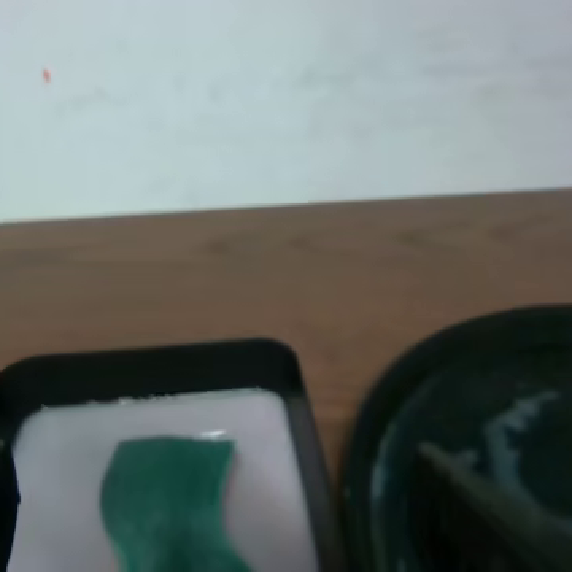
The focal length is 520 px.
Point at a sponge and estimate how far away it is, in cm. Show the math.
Position in the image: (162, 486)
Opposite edges: (100, 504), (221, 504)
Size in pixels = 221 - 100 = 121 px
Actual size ≈ 5.9 cm
Depth = focal length · actual size / size in pixels = 520 · 5.9 / 121 = 25.4 cm
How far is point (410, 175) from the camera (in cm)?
58.8
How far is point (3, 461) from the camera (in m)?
0.09
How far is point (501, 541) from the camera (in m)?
0.07
